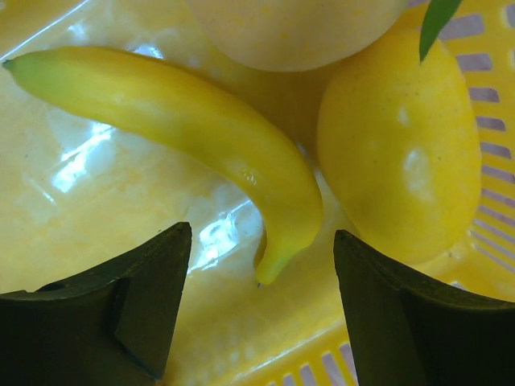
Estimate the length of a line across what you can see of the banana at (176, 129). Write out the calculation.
Real size ≈ 13.2 cm
Edges: (74, 46), (311, 240)
Apparent size = √((311 − 74)² + (240 − 46)²) = 306 px
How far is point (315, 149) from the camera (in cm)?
17.2
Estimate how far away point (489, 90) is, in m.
0.118
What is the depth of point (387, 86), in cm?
11.0
